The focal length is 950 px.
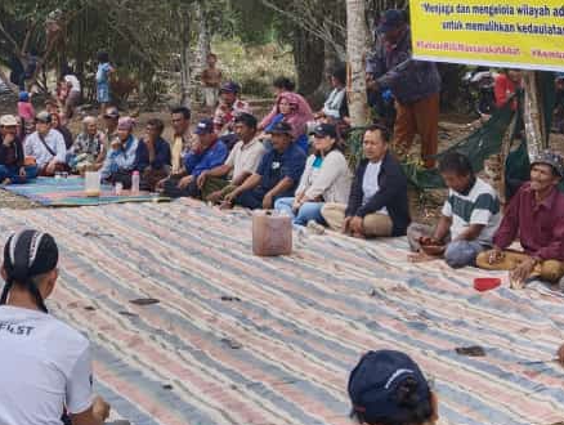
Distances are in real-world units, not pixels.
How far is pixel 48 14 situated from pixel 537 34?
13.3m

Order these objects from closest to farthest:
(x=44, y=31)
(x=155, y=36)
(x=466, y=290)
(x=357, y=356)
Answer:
(x=357, y=356) < (x=466, y=290) < (x=155, y=36) < (x=44, y=31)

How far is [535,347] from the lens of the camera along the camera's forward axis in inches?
218

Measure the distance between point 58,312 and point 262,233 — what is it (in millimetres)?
1993

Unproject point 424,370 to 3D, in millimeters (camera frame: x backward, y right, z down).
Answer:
(-5168, 720, 804)

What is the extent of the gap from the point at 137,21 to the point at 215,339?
10481 mm

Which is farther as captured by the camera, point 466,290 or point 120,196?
point 120,196

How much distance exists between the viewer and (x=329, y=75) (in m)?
12.2

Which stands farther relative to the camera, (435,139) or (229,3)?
(229,3)

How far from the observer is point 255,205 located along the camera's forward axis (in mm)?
9418

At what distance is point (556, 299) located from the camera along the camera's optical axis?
6348mm

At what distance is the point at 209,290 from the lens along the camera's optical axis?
6.57 m

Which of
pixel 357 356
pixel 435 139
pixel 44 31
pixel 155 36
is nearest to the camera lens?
pixel 357 356

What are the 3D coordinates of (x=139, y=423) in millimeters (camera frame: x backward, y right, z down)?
(-4348, -646, 944)

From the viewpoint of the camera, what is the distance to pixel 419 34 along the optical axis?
8.13 m

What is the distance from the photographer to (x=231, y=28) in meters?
15.3

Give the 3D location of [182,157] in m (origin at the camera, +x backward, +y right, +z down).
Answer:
(-11.03, -1.16, -0.64)

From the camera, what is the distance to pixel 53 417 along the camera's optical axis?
3.28 m

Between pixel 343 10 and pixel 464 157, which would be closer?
pixel 464 157

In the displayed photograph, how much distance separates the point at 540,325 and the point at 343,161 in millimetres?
2984

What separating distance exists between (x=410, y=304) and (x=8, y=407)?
359 centimetres

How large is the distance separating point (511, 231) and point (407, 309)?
126 cm

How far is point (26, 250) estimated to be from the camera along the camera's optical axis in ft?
10.4
